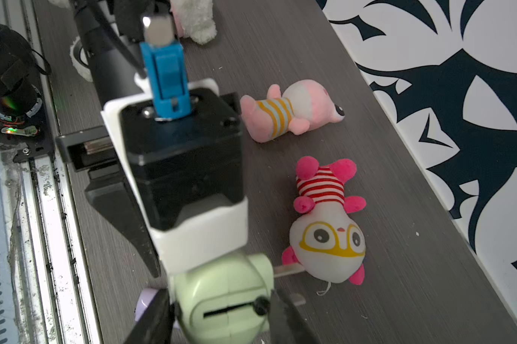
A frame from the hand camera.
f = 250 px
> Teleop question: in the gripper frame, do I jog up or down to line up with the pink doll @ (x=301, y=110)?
down
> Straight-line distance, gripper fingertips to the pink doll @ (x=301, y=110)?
16.7 inches
